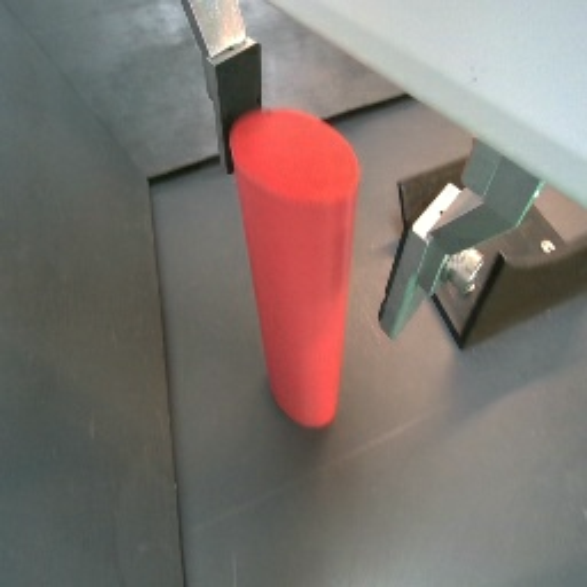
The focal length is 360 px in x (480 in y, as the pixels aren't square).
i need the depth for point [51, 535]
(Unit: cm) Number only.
16.3

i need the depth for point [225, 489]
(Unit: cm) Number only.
22.6

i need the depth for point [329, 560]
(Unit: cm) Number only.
20.5

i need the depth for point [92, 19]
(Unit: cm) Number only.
33.4

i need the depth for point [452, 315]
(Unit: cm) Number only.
26.6

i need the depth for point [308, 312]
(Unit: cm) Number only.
15.9

